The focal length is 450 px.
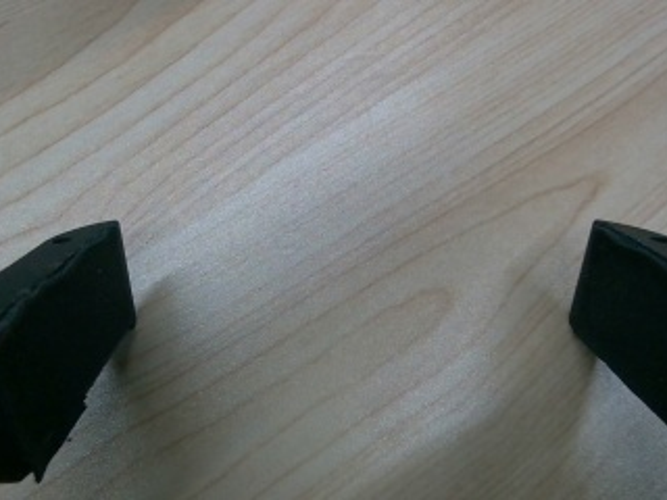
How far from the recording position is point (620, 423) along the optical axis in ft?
0.29

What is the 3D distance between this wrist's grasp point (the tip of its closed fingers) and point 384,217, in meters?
0.01

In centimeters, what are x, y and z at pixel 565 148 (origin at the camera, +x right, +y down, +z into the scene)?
(5.8, -2.5, 11.4)

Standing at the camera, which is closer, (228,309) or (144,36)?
(228,309)

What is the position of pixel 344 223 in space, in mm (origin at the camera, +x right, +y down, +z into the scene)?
(3, -6, 104)

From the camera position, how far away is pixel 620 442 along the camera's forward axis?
88 millimetres

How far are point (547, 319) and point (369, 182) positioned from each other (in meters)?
0.05

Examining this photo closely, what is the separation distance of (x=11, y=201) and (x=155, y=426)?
0.207 feet

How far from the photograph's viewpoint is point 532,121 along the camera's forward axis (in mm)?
117

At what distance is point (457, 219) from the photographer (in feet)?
0.35

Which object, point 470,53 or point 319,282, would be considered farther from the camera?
point 470,53

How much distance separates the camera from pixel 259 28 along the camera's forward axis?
125 mm

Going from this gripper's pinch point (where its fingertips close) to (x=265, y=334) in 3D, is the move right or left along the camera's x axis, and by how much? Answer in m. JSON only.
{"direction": "left", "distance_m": 0.021}

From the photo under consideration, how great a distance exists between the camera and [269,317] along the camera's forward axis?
0.10 metres

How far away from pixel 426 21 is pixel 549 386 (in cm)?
10.1

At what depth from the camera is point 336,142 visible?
112 mm

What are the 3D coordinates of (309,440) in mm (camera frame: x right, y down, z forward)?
(-5, 37, 87)

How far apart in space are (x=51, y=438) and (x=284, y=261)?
5.4 centimetres

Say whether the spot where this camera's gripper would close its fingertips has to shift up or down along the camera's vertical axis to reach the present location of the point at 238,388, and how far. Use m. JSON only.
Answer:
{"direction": "down", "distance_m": 0.026}

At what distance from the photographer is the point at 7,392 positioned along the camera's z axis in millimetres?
53

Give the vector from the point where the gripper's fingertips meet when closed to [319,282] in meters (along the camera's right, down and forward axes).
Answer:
(-0.010, 0.005, -0.013)

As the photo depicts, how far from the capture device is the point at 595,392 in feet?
0.30

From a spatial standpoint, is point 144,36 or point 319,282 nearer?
point 319,282
